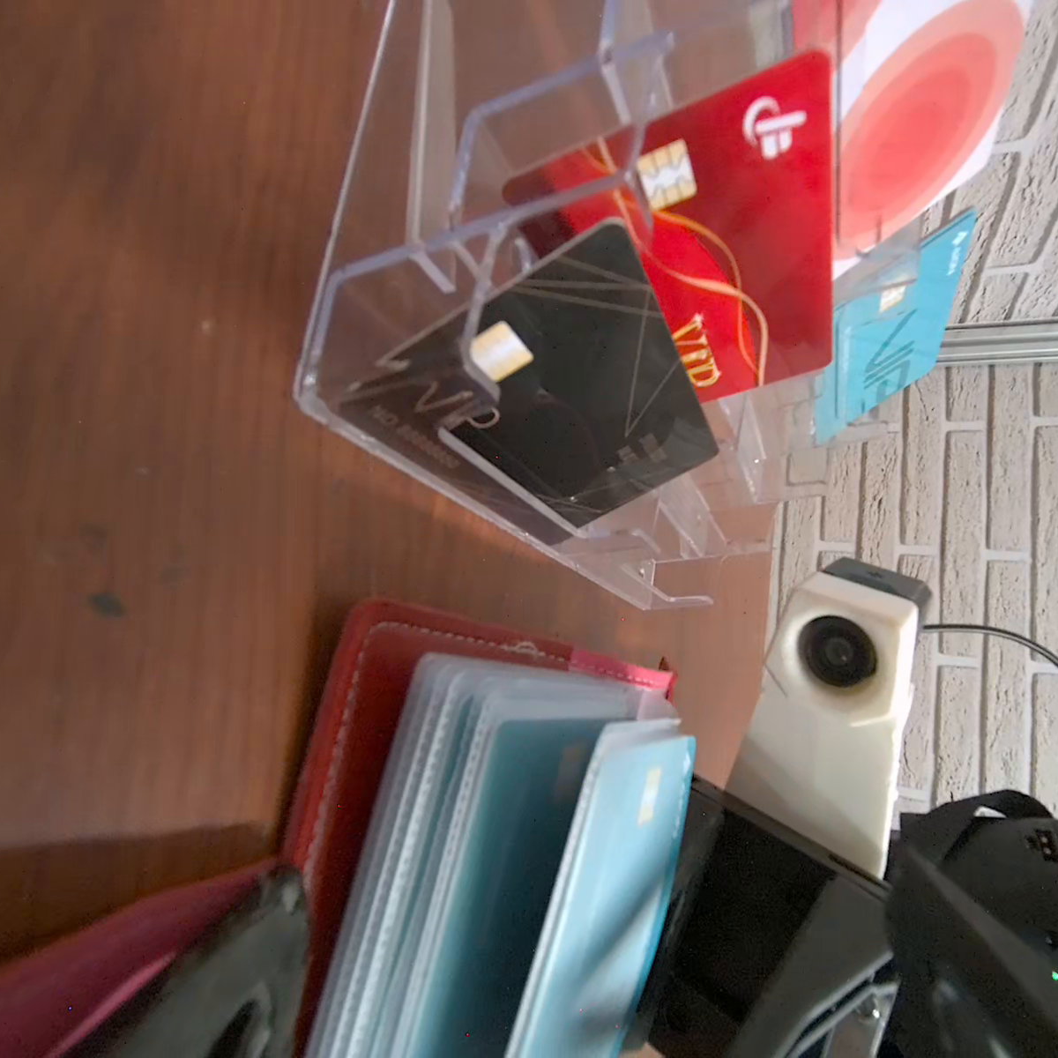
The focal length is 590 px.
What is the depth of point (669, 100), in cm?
9.1
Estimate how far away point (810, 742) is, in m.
0.182
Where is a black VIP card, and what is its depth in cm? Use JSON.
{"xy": [593, 431], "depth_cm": 13.1}
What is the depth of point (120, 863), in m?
0.076
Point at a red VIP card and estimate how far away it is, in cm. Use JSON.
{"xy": [734, 163], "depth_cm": 10.1}
